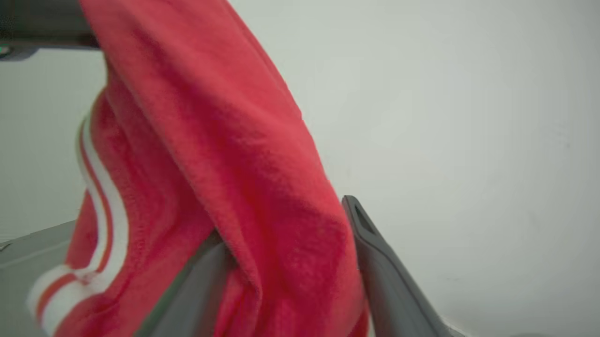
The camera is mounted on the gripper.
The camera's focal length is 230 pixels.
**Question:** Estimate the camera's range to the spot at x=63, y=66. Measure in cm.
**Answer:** Around 50.6 centimetres

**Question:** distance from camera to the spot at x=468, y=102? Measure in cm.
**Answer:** Around 49.4 centimetres

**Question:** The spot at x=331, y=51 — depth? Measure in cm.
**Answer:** Around 63.4 centimetres

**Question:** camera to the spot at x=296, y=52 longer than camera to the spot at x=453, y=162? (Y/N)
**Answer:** Y

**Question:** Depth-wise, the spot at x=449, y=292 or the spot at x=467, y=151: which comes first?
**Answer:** The spot at x=467, y=151

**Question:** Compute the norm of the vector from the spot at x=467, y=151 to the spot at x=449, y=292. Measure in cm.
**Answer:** Around 39.4 centimetres

